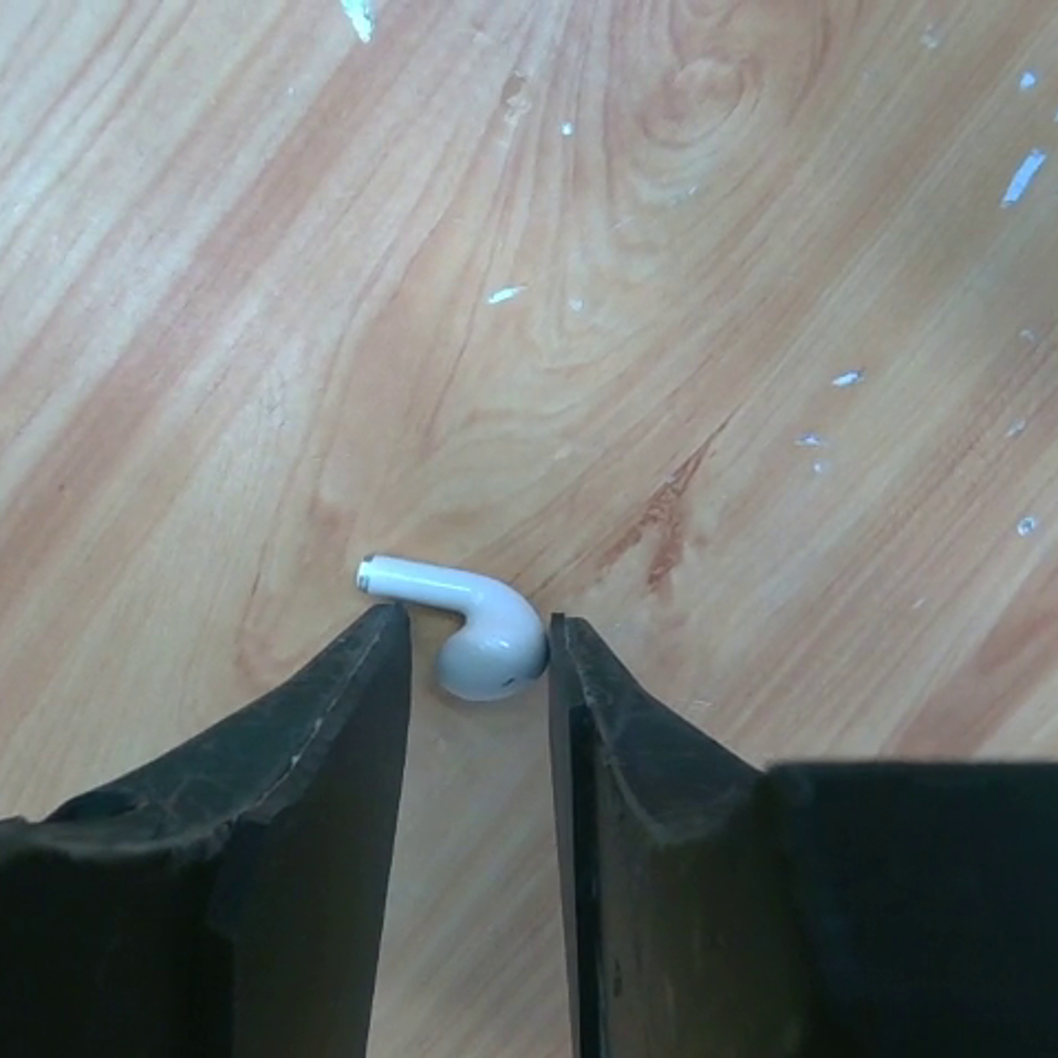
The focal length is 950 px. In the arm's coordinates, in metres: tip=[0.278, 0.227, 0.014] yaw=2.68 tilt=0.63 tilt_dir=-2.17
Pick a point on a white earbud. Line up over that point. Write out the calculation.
White earbud: at (492, 655)
Where the gripper would land: (474, 638)
Offset right in the image ≈ 0.003 m
Offset up in the image ≈ -0.001 m
Image right, in the arm's axes = (cos(yaw), sin(yaw)) = (cos(2.68), sin(2.68)) = (-0.895, 0.445)
Image up, in the arm's axes = (-sin(yaw), cos(yaw)) = (-0.445, -0.895)
Move = offset right × image right + offset up × image up = 0.003 × (-0.895, 0.445) + (-0.001) × (-0.445, -0.895) = (-0.002, 0.002) m
New position = tip + move = (0.278, 0.227) + (-0.002, 0.002) = (0.276, 0.229) m
Distance to move = √((-0.002)² + 0.002²) = 0.003 m
Lined up before moving (within 0.02 m)? 0.003 < 0.02, so yes
